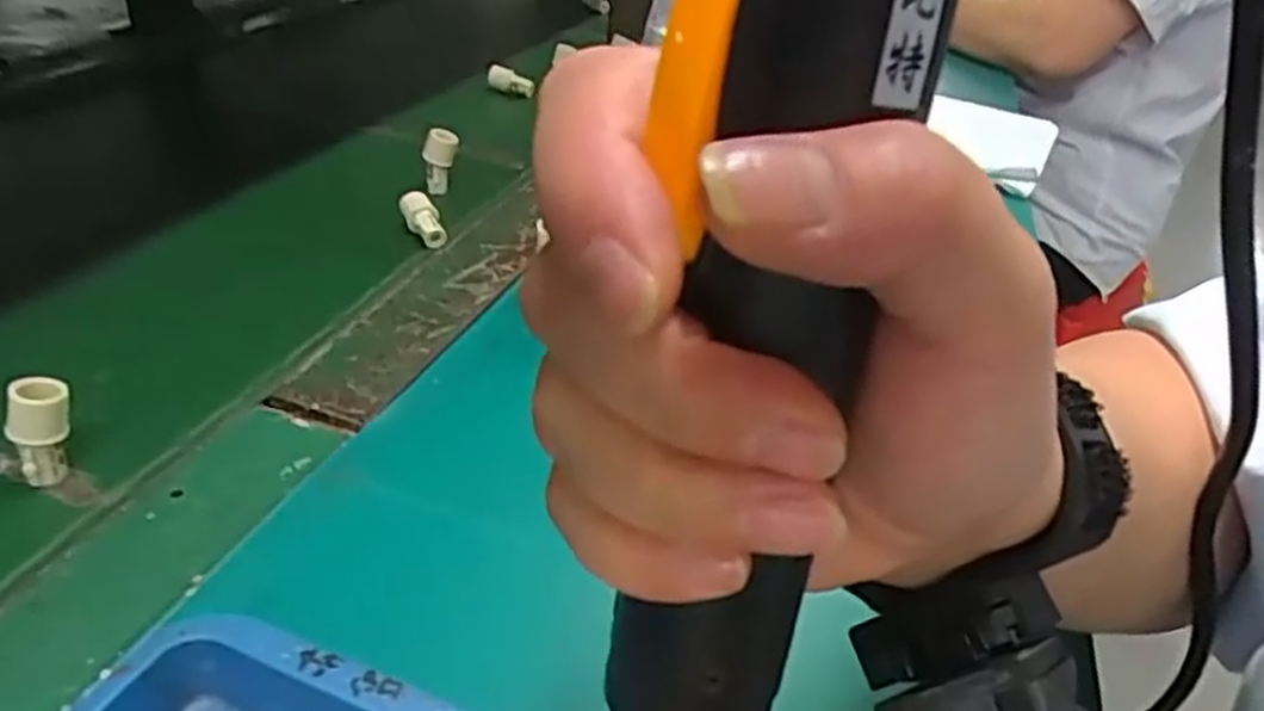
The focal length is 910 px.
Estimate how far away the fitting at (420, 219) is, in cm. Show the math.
Opposite edges: (411, 190), (435, 249)
True span ≈ 3.9 cm
Apparent span = sqrt((435 - 411)^2 + (249 - 190)^2) = 64 px
Distance from the camera = focal length * true span / apparent span = 910 * 3.9 / 64 = 55.5 cm
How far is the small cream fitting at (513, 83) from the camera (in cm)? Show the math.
Opposite edges: (487, 73), (534, 91)
True span ≈ 4.7 cm
Apparent span = sqrt((534 - 487)^2 + (91 - 73)^2) = 50 px
Distance from the camera = focal length * true span / apparent span = 910 * 4.7 / 50 = 85.5 cm
